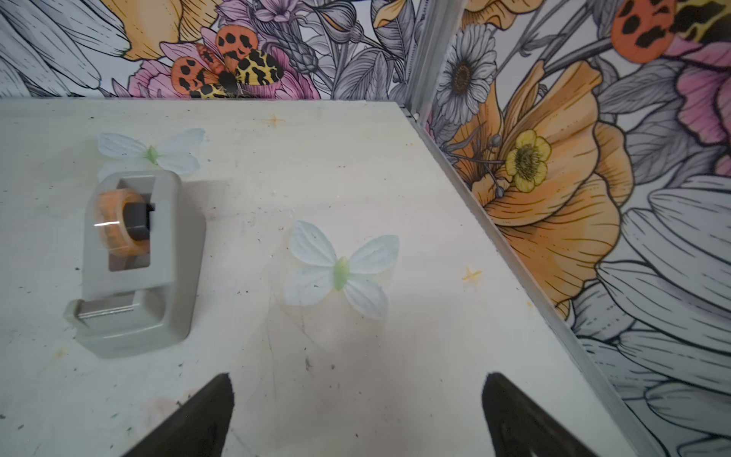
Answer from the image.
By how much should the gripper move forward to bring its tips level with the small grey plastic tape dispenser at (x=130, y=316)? 0.050 meters.
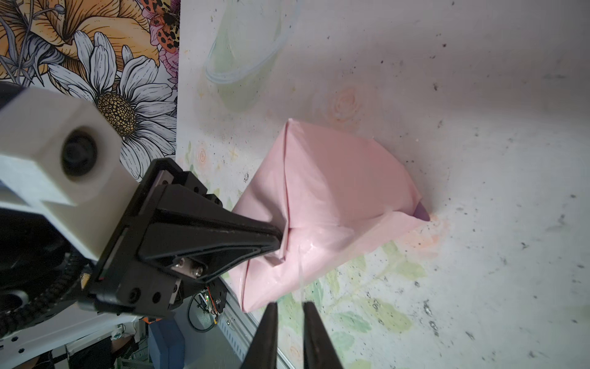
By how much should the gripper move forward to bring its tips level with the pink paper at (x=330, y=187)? 0.044 meters.
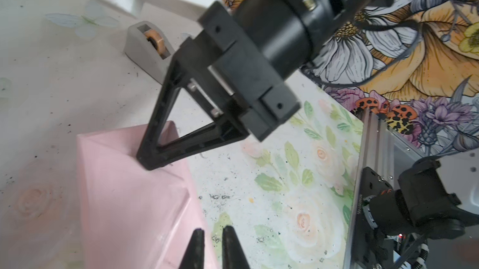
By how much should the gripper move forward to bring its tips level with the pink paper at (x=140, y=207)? 0.041 meters.
